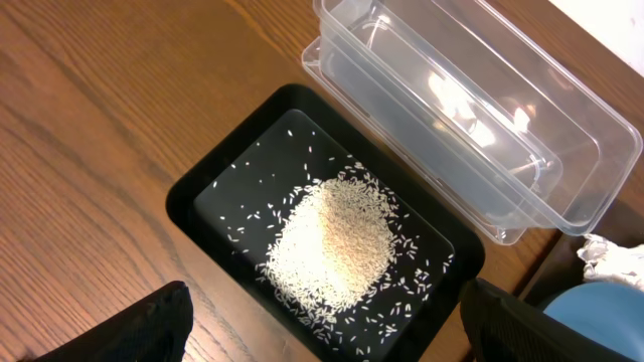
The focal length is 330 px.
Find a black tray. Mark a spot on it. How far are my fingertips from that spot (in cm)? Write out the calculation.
Where the fingertips would meet: at (321, 297), depth ≈ 9.5 cm
Black tray: at (296, 115), depth ≈ 37.2 cm
Ahead = object depth - fingertip depth = 37.2 - 9.5 = 27.7 cm
Right of the fingertips ≈ -3.2 cm
Down from the fingertips ≈ -10.9 cm
Distance = √(ahead² + right² + down²) = √(27.7² + (-3.2)² + (-10.9)²) = 29.9 cm
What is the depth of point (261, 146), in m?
0.358
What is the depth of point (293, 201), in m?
0.347
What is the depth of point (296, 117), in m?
0.371
